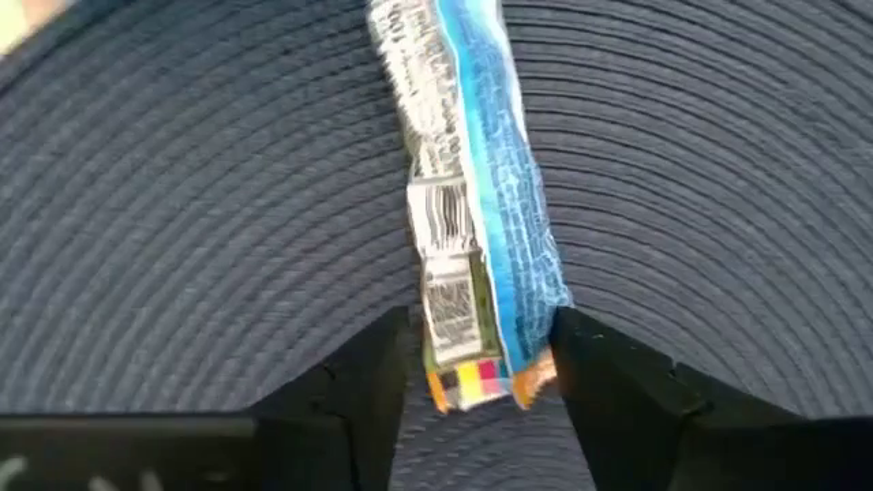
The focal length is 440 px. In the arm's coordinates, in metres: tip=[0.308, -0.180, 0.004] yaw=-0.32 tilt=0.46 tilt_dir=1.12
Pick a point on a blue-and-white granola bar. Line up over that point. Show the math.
Blue-and-white granola bar: pixel (471, 205)
Where the gripper would land: (483, 322)
Gap right in the picture ≈ -0.004 m
Gap up in the picture ≈ 0.027 m
Picture right, in the arm's axes = (cos(yaw), sin(yaw)) = (cos(-0.32), sin(-0.32)) = (0.949, -0.315)
Picture up, in the arm's axes = (-sin(yaw), cos(yaw)) = (0.315, 0.949)
Move = gap right × picture right + gap up × picture up = -0.004 × (0.949, -0.315) + 0.027 × (0.315, 0.949) = (0.005, 0.027) m
New position = tip + move = (0.308, -0.180) + (0.005, 0.027) = (0.313, -0.153) m
Length of the move = √(0.005² + 0.027²) = 0.027 m
Lined up before the move (within 0.02 m)? 0.027 ≥ 0.02, so no
